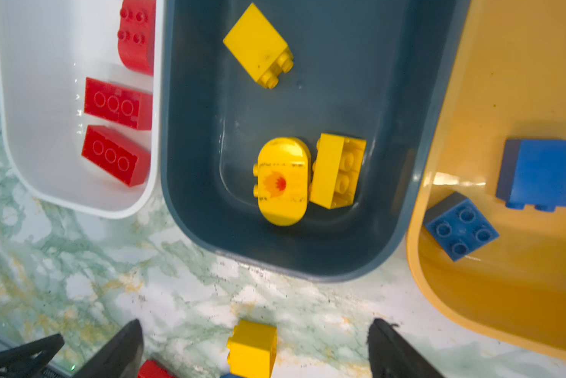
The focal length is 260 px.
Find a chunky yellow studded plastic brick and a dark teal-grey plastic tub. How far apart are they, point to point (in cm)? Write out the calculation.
Chunky yellow studded plastic brick: at (336, 167), depth ≈ 17.7 cm
Dark teal-grey plastic tub: at (367, 22), depth ≈ 18.7 cm
Difference across the image ≈ 10.3 cm
Depth difference = 18.7 - 17.7 = 1.0 cm
Total distance = sqrt(difference across the image^2 + depth difference^2) = sqrt(10.3^2 + 1.0^2) = 10.3 cm
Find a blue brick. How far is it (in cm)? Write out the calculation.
Pixel: (540, 166)
Opposite edges: (538, 209), (543, 140)
Size in pixels = sqrt((543 - 538)^2 + (209 - 140)^2) = 69 px
Real size ≈ 4.3 cm
Distance = focal length * real size / size in pixels = 260 * 4.3 / 69 = 16.2 cm
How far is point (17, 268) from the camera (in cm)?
36.3
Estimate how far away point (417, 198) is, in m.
0.141
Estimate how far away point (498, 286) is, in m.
0.179
